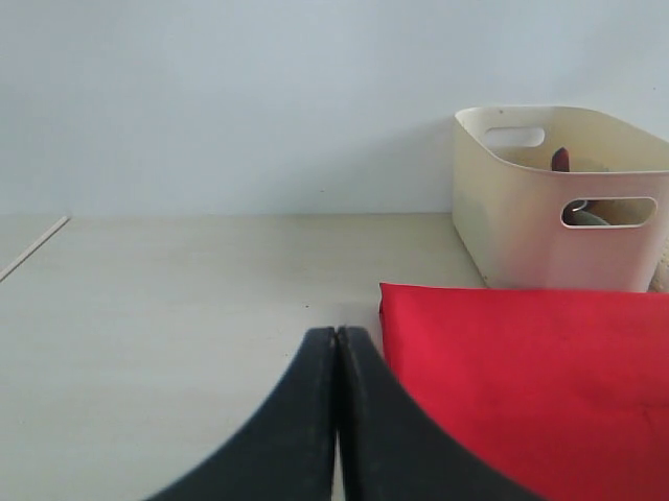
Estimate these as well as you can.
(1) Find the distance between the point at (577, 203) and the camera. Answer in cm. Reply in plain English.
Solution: 51.0 centimetres, roughly.
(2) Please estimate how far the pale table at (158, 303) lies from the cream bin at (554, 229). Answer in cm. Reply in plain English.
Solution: Just about 38.3 centimetres.
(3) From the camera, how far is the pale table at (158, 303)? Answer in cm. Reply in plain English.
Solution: Roughly 51.4 centimetres from the viewpoint.
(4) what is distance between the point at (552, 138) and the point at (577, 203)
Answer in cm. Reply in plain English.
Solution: About 18.3 centimetres.
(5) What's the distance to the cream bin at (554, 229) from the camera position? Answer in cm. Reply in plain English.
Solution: Approximately 46.6 centimetres.
